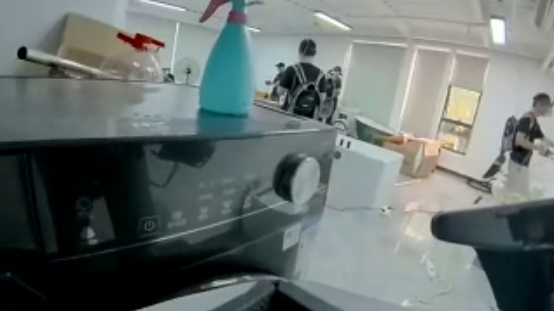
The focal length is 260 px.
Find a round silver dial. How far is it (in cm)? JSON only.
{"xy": [297, 177], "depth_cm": 32.3}
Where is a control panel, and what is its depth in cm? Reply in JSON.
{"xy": [90, 210], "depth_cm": 17.5}
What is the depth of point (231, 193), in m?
0.271
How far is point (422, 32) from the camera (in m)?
4.667
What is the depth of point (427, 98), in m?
4.964
